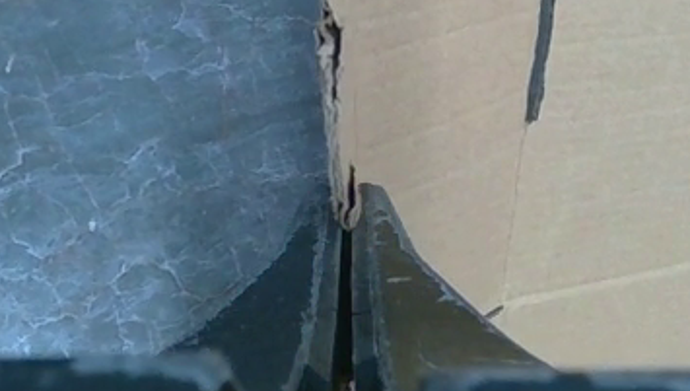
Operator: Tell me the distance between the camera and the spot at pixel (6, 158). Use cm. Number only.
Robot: 32.3
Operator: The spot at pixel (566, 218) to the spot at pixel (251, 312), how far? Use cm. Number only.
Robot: 19.4
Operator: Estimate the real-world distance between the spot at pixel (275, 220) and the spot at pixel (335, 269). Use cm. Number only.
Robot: 24.1
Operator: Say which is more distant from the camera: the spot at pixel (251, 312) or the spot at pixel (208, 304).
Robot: spot at pixel (208, 304)
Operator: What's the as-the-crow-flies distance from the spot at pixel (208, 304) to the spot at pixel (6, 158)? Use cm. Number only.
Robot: 9.5
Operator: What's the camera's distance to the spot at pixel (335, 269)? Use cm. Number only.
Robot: 10.7
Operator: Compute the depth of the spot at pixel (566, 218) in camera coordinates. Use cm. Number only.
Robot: 26.9
